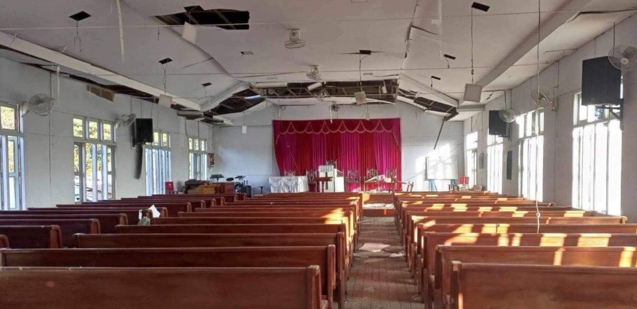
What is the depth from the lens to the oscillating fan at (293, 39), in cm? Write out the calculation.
Edges: (284, 42), (306, 42)
Actual size across the view ≈ 30.1 cm
Apparent size = 306 − 284 = 22 px
Focal length ≈ 390 px
Distance from the camera = focal length × actual size / apparent size = 390 × 30.1 / 22 = 533.6 cm
